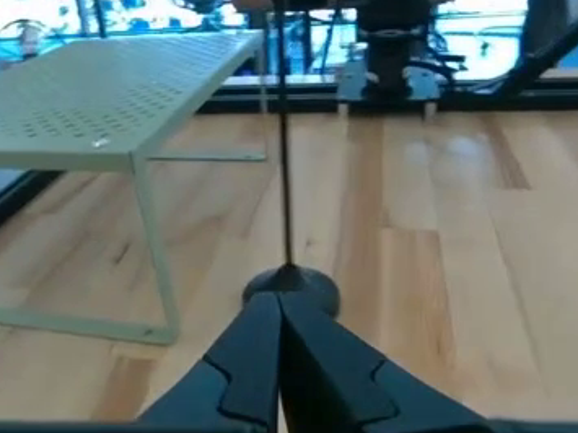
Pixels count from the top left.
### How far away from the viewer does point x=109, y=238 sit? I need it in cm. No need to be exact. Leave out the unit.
48

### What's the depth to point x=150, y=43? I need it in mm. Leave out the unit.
533

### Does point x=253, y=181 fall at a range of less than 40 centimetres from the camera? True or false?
false

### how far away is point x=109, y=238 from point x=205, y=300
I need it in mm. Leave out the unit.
142

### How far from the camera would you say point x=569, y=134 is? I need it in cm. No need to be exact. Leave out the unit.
64

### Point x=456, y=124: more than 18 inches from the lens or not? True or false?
true

